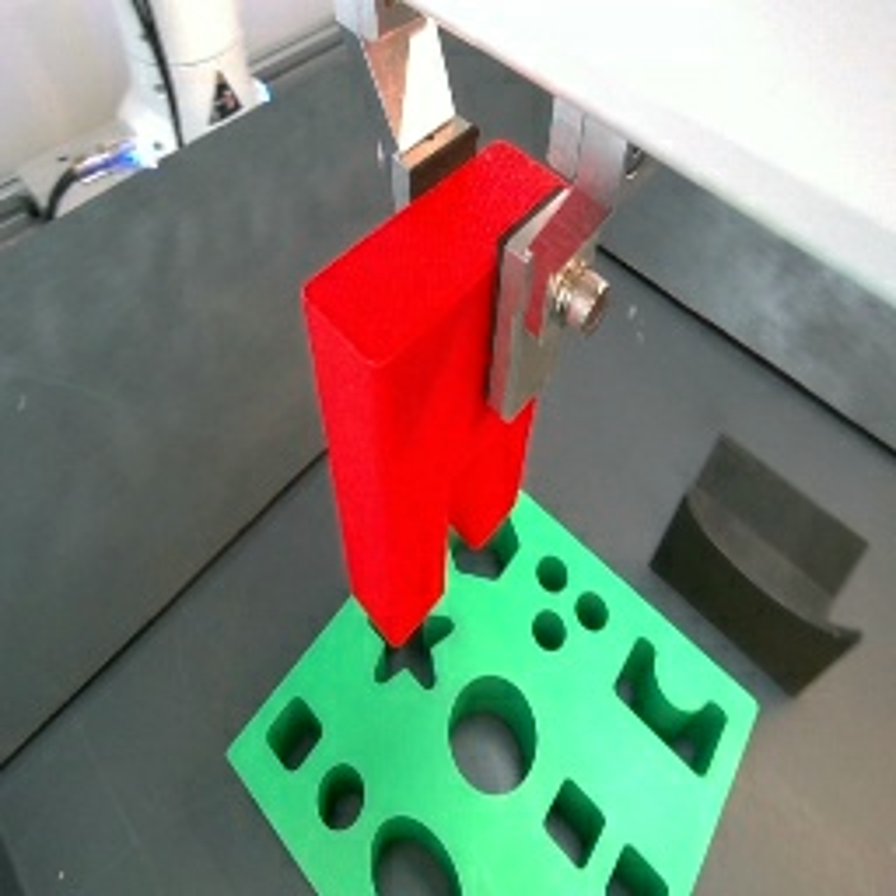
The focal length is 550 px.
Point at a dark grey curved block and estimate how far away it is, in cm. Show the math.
Pixel: (761, 558)
Edge pixels: (714, 621), (817, 507)
Apparent size = √((817 - 714)² + (621 - 507)²) = 154 px
Actual size ≈ 11.0 cm
Depth = focal length × actual size / apparent size = 550 × 11.0 / 154 = 39.3 cm
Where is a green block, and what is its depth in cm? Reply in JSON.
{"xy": [684, 810], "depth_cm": 30.7}
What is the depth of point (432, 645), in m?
0.385
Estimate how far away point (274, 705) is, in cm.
32.9
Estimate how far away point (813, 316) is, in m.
0.499
